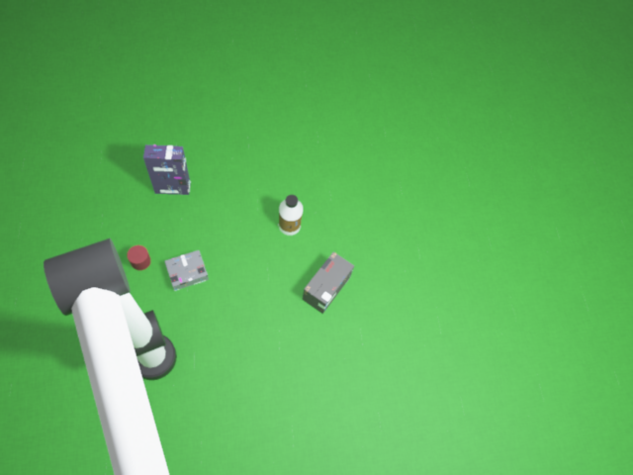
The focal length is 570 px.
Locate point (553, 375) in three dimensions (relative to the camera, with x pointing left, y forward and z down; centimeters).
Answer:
(-55.2, 131.9, 32.1)

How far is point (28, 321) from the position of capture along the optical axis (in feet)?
4.176

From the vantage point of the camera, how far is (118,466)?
64.4cm

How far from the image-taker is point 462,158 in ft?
5.177

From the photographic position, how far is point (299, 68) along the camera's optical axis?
1676 mm

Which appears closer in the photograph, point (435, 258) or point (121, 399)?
point (121, 399)

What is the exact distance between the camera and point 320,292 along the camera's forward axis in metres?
1.287

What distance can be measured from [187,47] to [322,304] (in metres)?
0.906

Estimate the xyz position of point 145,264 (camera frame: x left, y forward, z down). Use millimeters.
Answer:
(402, 1336, 64)

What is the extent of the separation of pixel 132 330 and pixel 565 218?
3.777 feet

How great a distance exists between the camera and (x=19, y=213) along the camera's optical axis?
1.390 m

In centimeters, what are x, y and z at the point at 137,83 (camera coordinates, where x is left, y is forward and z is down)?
(50.4, 160.0, -43.4)

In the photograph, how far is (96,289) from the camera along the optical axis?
68.8cm

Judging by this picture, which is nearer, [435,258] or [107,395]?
[107,395]

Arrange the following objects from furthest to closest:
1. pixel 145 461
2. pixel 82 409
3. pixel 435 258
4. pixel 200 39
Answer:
pixel 200 39 → pixel 435 258 → pixel 82 409 → pixel 145 461

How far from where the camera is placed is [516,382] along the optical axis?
130.4 cm

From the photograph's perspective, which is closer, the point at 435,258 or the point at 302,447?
the point at 302,447

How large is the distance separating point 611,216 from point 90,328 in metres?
1.381

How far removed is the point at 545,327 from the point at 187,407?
0.859 meters

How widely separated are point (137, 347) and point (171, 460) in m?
0.273

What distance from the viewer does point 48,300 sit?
1.298 m

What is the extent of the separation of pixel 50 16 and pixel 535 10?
1.531 m

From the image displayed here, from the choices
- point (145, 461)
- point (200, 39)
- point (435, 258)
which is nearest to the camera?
point (145, 461)
